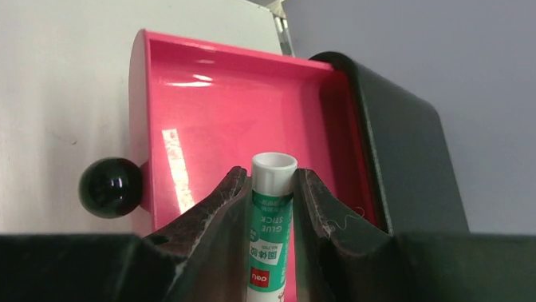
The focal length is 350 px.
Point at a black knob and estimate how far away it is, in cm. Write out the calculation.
Location: (111, 180)
Endpoints: (110, 157), (110, 217)
Size in pixels = 217 - 157 = 60 px
Physical size: about 2.9 cm
Distance from the camera = focal length * physical size / size in pixels = 350 * 2.9 / 60 = 16.9 cm
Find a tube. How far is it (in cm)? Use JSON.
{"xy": [275, 165], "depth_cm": 13.3}
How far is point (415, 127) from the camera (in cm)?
31.4
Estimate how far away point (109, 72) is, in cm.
30.4
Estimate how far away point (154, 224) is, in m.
0.157
